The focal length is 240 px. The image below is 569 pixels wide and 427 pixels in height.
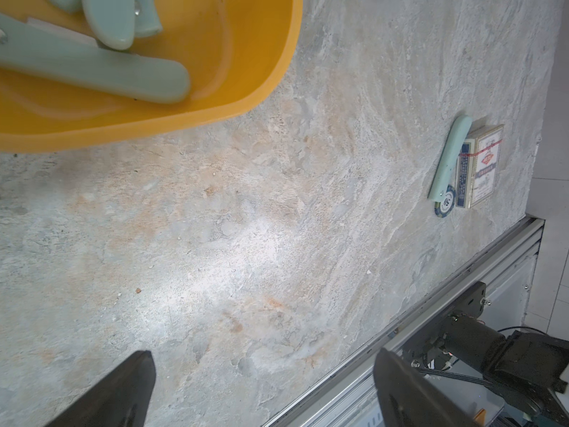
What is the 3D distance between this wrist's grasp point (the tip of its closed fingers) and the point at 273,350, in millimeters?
172

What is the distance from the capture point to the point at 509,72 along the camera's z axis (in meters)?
0.342

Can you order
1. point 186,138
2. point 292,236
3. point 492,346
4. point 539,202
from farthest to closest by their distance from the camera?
point 539,202 > point 492,346 > point 292,236 > point 186,138

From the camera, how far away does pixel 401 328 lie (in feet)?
1.199

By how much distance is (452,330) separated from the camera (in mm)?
394

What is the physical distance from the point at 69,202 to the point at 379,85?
0.262 meters

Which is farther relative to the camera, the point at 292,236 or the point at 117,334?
the point at 292,236

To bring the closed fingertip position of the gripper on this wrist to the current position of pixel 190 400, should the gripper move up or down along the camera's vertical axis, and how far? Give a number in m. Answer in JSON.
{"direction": "down", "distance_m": 0.108}

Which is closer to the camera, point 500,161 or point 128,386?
point 128,386

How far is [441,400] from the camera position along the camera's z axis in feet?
0.219

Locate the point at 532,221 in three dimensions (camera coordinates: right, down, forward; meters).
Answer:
(0.481, 0.015, 0.506)

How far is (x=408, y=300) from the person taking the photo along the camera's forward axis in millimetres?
355

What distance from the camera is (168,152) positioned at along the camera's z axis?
157mm

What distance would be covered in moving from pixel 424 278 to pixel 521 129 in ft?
0.860

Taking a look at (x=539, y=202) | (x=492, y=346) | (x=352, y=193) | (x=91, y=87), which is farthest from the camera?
(x=539, y=202)

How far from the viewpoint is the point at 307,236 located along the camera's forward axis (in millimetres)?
233

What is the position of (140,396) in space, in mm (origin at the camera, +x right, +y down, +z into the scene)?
(-51, 60, 78)

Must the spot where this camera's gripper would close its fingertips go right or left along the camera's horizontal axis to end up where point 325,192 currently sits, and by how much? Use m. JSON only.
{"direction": "right", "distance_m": 0.045}

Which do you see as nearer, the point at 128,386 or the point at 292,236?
the point at 128,386

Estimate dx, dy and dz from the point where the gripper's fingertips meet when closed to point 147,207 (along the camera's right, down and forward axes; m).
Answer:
(-0.087, -0.057, 0.064)

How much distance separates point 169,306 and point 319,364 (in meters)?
0.201

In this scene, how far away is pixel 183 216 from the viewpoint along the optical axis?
0.558ft

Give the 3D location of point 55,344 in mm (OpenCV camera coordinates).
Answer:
(-154, 82, 145)

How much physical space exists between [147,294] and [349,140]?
0.212 metres

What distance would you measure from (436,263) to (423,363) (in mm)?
156

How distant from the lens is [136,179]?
0.150 meters

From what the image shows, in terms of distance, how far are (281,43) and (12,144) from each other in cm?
11.4
